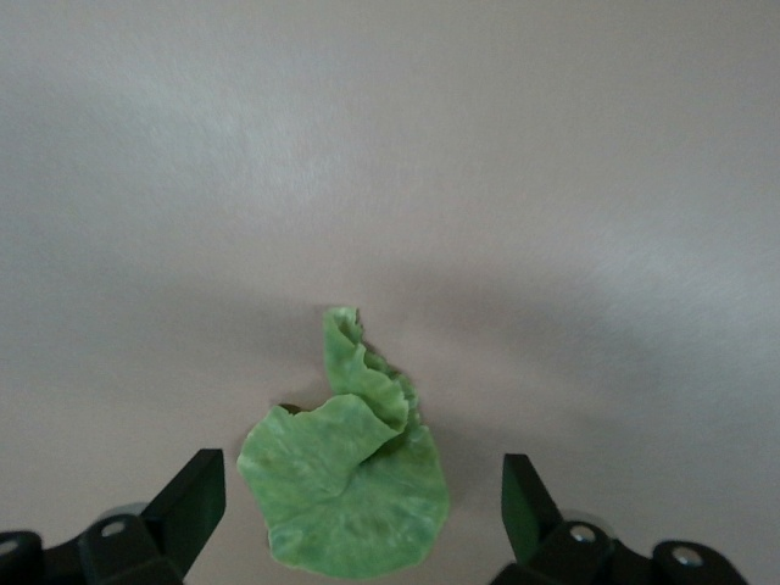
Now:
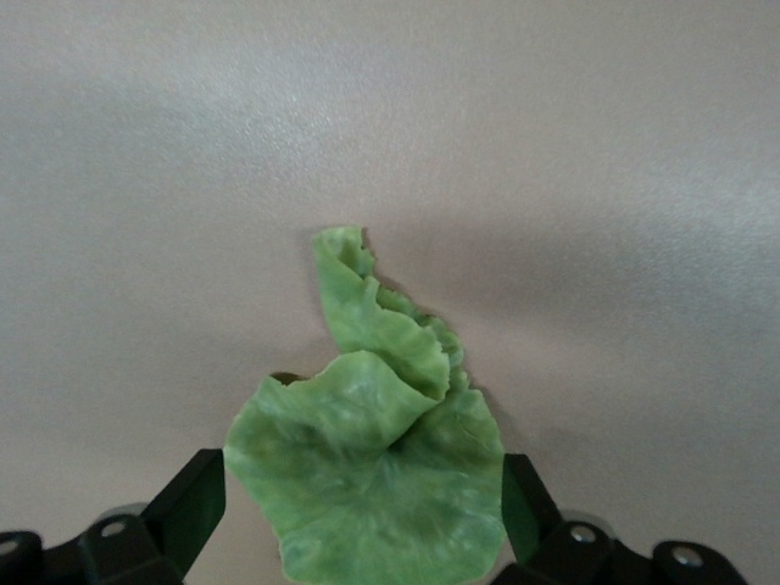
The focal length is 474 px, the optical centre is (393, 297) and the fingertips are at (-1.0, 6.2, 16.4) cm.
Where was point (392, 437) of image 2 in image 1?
[365, 456]
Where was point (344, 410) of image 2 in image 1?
[333, 434]
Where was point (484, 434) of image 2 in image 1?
[428, 457]
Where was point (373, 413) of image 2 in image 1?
[353, 438]
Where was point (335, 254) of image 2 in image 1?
[337, 327]
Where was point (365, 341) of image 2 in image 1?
[351, 387]
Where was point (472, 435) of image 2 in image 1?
[419, 457]
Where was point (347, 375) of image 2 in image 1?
[338, 410]
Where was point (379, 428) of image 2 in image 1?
[356, 448]
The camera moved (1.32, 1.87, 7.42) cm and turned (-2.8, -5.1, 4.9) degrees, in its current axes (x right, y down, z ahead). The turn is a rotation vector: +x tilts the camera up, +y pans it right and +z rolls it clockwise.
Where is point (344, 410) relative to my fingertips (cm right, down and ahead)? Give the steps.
Same point in image 1: (333, 434)
Lens distortion: small
Without the rotation = (333, 434) rotated by (2.8, 5.1, -4.9) degrees = (387, 411)
Disparity in x = 387 − 344 = 43 px
Pixels from centre = 387 − 393 = -6 px
Depth = (focal length × move right − pixels from centre × move ahead) ÷ disparity = (474 × 1.32 − (-6) × 7.42) ÷ 43 = (625.68 − (-44.52)) ÷ 43 = 670.2 ÷ 43 = 15.6 cm
Right of the camera = (x − centre x) × depth ÷ focal length = (344 − 393) × 15.6 ÷ 474 = -1.6 cm
Down from the camera = (y − centre y) × depth ÷ focal length = (410 − 297) × 15.6 ÷ 474 = 3.7 cm
From the fingertips = (right, down, depth) − fingertips = (-1.6, 3.7, 15.6) − (-1.0, 6.2, 16.4) = (-0.6, -2.5, -0.8) cm
Between the fingers? no
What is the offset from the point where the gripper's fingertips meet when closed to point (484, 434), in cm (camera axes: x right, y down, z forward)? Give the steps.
Same point in image 1: (428, 457)
Lens distortion: small
Without the rotation = (428, 457) rotated by (2.8, 5.1, -4.9) degrees = (483, 428)
Disparity in y = 428 − 434 = -6 px, too small to triangulate
Depth by eye ≈ 16.8 cm
Right of the camera = (x − centre x) × depth ÷ focal length = (484 − 393) × 16.8 ÷ 474 = 3.2 cm
Down from the camera = (y − centre y) × depth ÷ focal length = (434 − 297) × 16.8 ÷ 474 = 4.9 cm
From the fingertips = (right, down, depth) − fingertips = (3.2, 4.9, 16.8) − (-1.0, 6.2, 16.4) = (4.2, -1.3, 0.4) cm
Between the fingers? maybe
